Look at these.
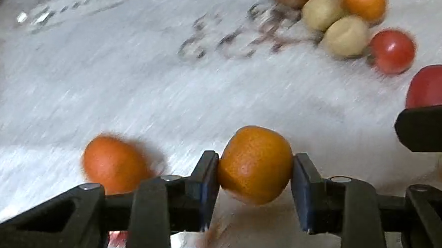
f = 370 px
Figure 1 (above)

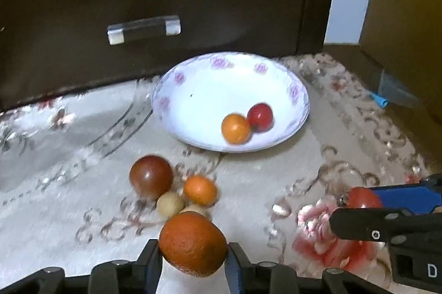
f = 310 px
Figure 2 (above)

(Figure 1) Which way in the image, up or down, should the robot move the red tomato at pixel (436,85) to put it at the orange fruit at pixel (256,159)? down
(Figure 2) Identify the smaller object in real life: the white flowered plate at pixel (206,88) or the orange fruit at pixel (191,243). orange fruit
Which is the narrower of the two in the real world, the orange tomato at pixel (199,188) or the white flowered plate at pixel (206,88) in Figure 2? orange tomato
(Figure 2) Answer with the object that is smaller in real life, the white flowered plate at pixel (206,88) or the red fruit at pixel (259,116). red fruit
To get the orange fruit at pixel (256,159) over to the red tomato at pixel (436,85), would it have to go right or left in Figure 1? right
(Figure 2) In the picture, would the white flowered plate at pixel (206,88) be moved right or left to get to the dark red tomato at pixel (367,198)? right
